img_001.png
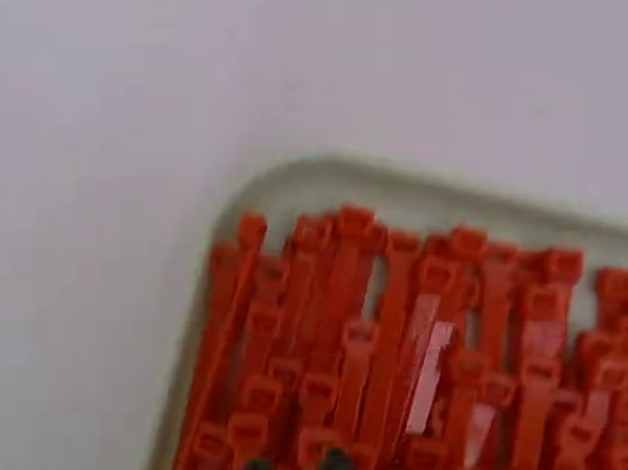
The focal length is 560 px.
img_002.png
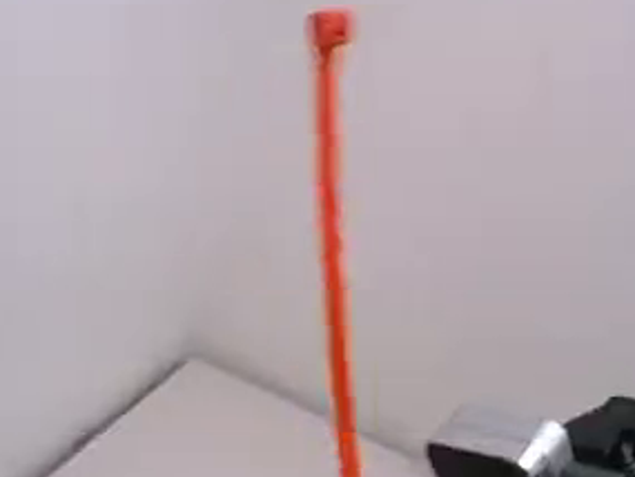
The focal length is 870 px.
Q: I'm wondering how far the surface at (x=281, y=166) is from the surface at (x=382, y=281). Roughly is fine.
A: 18 cm
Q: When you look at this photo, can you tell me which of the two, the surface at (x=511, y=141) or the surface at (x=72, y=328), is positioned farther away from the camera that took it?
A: the surface at (x=511, y=141)
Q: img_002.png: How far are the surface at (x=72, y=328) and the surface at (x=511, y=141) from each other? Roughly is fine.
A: 49 cm
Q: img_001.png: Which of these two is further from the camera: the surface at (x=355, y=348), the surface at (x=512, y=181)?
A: the surface at (x=512, y=181)
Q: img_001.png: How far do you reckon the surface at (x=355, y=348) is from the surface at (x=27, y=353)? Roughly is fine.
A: 9 cm
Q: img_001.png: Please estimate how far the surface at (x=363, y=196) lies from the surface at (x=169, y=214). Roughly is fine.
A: 5 cm
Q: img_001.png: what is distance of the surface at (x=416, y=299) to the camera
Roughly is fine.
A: 14 cm
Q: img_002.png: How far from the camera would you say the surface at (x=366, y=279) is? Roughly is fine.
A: 102 cm
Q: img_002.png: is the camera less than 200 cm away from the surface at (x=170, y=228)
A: yes
